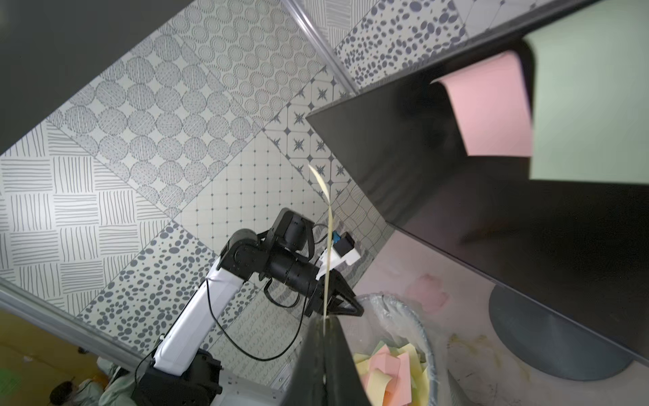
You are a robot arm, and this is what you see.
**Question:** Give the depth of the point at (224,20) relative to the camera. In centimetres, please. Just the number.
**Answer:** 66.0

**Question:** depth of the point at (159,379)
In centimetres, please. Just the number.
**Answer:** 36.3

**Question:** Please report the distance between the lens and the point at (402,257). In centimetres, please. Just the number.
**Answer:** 79.7

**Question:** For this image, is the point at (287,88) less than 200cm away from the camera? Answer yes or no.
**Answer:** yes

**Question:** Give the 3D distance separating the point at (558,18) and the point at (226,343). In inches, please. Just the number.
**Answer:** 36.6

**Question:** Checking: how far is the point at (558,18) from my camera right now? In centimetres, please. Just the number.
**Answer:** 10.2

